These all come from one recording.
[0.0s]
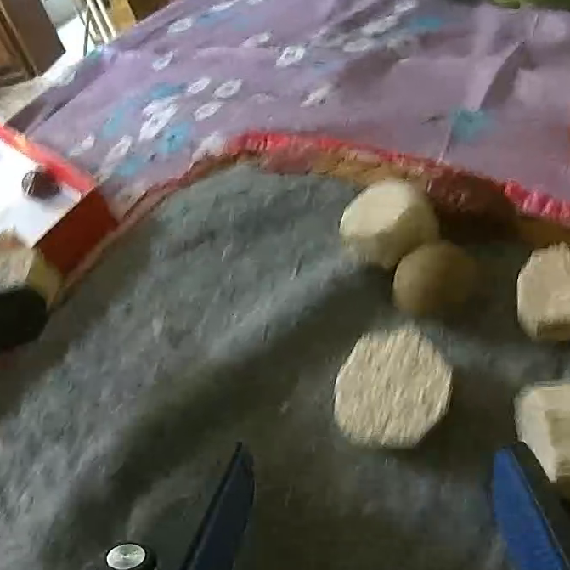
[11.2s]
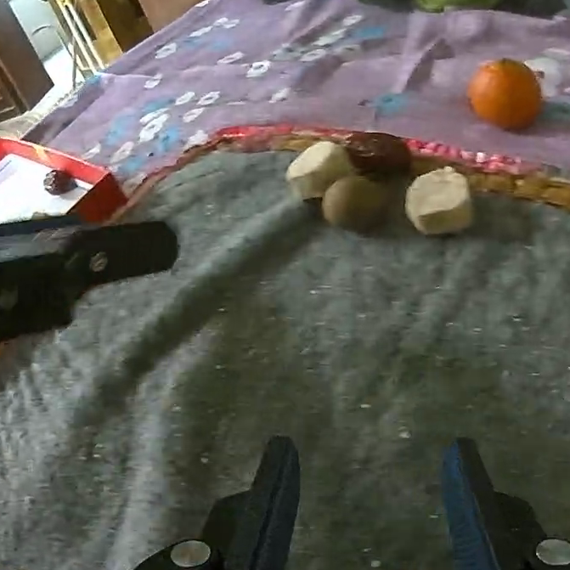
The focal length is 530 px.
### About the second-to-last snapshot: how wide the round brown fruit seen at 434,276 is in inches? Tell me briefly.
Around 1in, I'd say.

